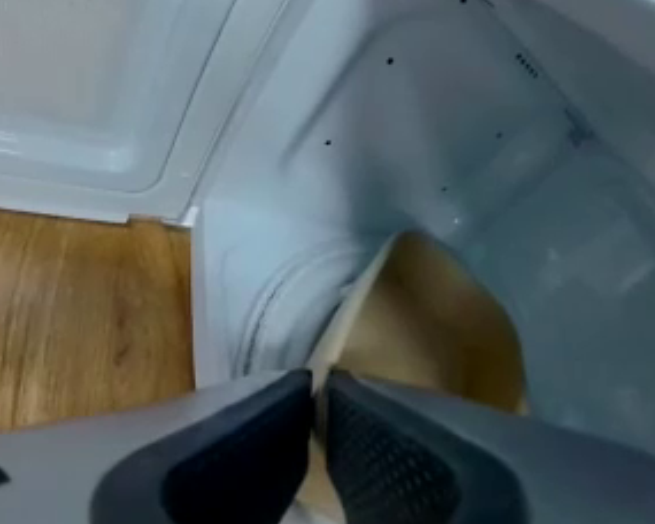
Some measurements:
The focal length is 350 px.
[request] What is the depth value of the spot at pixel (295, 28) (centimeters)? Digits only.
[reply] 14
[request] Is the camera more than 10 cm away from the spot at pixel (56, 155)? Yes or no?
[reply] yes
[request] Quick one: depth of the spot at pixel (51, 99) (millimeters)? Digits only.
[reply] 142
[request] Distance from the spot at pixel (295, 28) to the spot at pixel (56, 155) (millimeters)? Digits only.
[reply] 157
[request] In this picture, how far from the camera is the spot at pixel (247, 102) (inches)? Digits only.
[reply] 7
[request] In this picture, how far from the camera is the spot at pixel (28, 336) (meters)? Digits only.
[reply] 0.15
